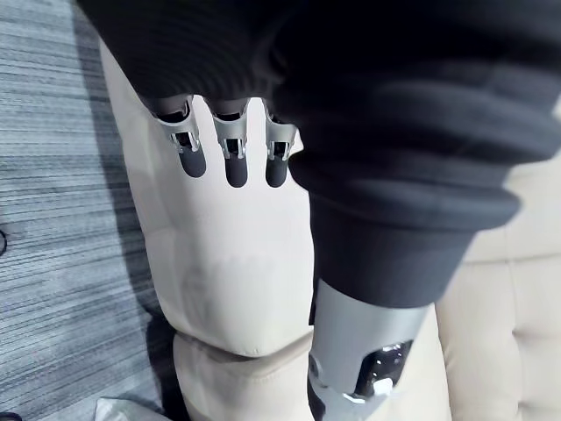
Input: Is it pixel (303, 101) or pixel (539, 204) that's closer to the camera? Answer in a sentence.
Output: Pixel (303, 101) is the nearer one.
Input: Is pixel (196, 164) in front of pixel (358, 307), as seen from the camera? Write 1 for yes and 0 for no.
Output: 0
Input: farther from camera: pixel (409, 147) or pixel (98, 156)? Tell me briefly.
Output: Pixel (98, 156).
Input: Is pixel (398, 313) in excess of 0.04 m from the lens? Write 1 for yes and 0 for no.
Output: 1
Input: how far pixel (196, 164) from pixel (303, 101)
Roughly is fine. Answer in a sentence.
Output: It comes to 0.12 m.
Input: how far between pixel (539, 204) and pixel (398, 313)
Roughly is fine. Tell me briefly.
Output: 0.78 m or so.
